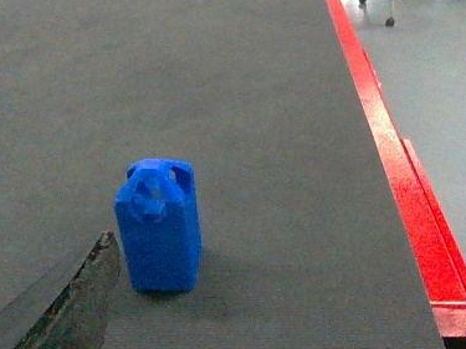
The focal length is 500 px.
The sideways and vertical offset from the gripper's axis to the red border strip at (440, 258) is 12 cm to the right and 22 cm down.
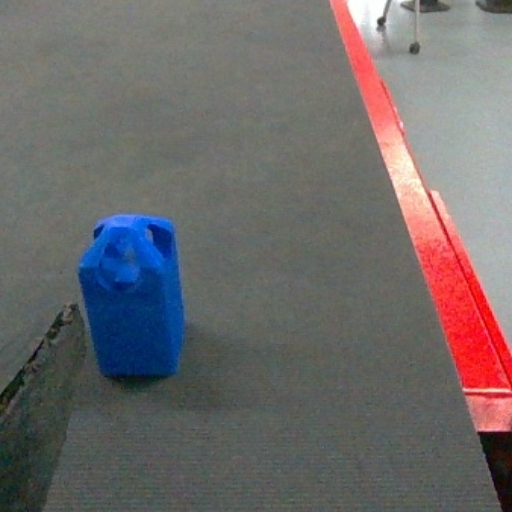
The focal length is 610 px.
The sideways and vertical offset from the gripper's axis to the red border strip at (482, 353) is 12 cm to the right and 22 cm down.
